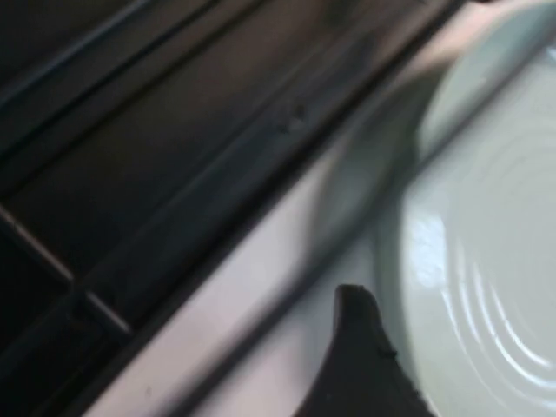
The real-world distance between the spot at pixel <457, 347> and the spot at pixel <175, 373> is approximately 10cm.
The real-world distance between the spot at pixel <149, 386> and the spot at pixel <287, 393> is approximately 4cm.
In this image, the depth of the spot at pixel <175, 373> is roughly 16cm.
Between the spot at pixel <457, 347> and the spot at pixel <149, 386>, the one that lies farther from the camera is the spot at pixel <457, 347>.
By my estimate, the spot at pixel <287, 393> is 17cm from the camera.
